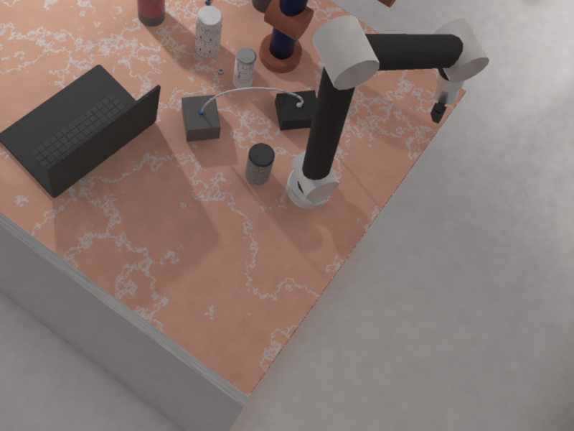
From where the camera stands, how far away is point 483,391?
2.606 meters

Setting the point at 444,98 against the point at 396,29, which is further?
the point at 396,29

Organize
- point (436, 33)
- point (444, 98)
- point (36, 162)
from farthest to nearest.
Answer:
point (36, 162)
point (444, 98)
point (436, 33)

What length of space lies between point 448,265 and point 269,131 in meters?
0.996

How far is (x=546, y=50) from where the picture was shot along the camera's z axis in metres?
3.161

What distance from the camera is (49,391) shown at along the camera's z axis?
241.7cm

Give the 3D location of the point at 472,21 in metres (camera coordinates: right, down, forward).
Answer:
(0.757, -0.792, 3.165)

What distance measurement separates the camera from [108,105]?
6.683ft

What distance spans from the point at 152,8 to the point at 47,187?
561 millimetres

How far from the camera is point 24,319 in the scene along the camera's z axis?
2.487m

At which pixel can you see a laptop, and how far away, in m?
(74, 125), 2.004 m

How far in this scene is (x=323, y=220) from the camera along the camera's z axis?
2.015m

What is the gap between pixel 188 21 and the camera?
85.87 inches

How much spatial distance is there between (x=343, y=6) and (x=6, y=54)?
58.30 inches

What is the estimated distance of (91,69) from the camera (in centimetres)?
207.1

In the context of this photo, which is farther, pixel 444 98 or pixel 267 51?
pixel 267 51

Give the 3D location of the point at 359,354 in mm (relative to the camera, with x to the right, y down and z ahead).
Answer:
(241, 465, 2594)

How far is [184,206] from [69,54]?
538 millimetres
